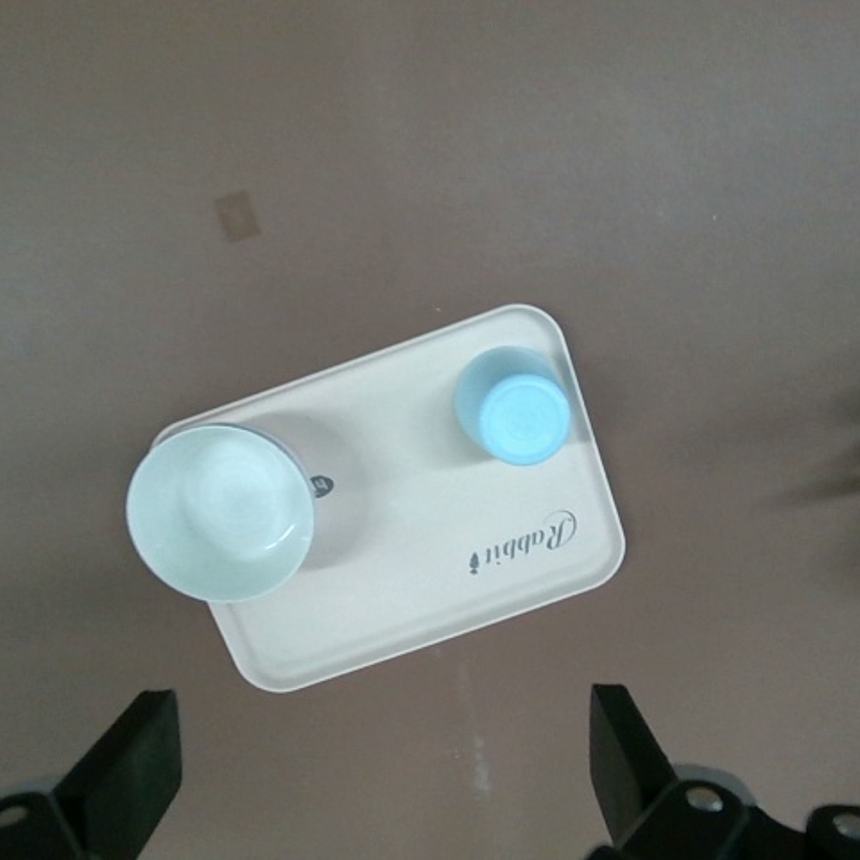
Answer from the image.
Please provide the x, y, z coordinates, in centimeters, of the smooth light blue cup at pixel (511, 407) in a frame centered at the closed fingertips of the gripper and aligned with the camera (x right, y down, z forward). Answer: (5.7, -8.0, 24.4)
